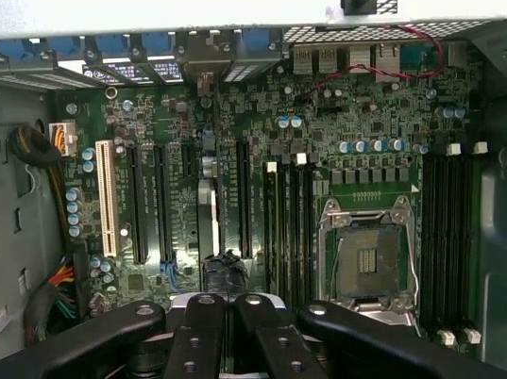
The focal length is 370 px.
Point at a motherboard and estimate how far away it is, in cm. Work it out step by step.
Location: (330, 189)
Endpoints: (65, 183), (475, 197)
Apparent size = sqrt((475 - 65)^2 + (197 - 183)^2) = 410 px
Real size: about 31.5 cm
Distance from the camera = focal length * real size / apparent size = 370 * 31.5 / 410 = 28.4 cm
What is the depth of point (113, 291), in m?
0.289
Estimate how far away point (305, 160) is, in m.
0.263
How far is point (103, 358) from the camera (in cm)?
8.7
